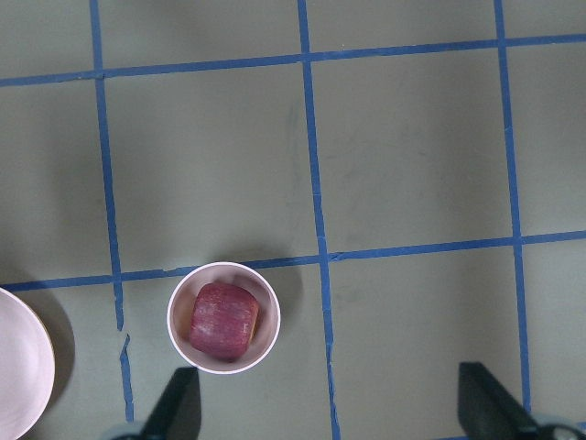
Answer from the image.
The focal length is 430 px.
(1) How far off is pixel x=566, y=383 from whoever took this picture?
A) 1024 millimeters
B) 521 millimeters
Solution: B
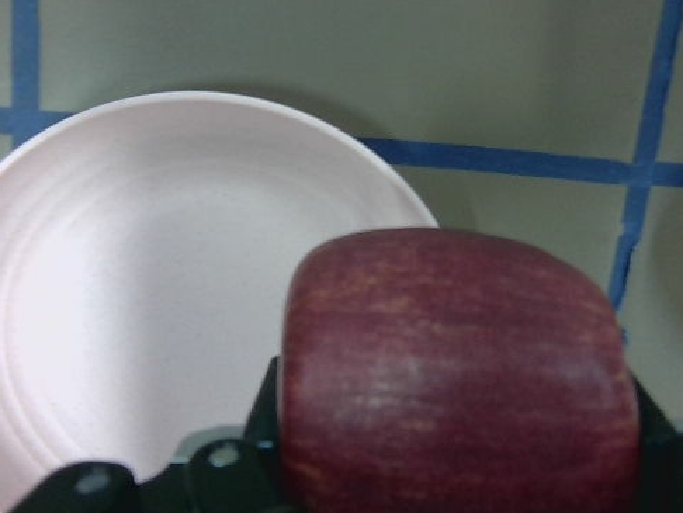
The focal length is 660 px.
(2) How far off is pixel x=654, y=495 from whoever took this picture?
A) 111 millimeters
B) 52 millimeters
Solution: A
